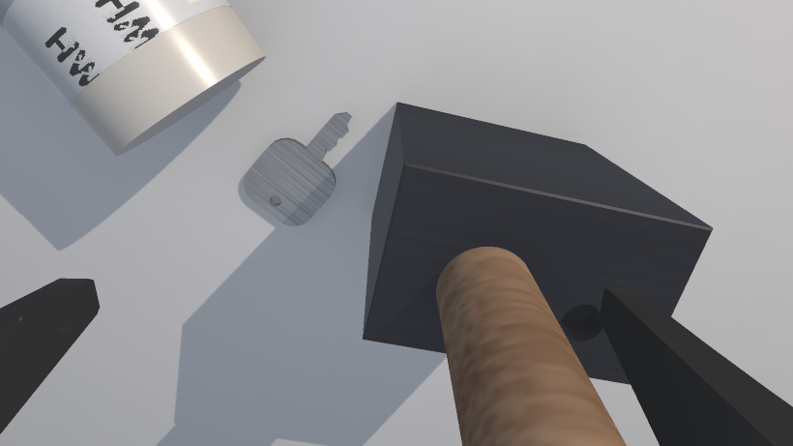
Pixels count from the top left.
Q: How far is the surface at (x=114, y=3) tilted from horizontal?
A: Roughly 24 deg.
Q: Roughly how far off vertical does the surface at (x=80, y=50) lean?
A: Roughly 84 deg.
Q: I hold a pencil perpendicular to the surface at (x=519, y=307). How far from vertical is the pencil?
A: Roughly 90 deg.
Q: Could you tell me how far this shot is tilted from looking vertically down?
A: Roughly 22 deg.
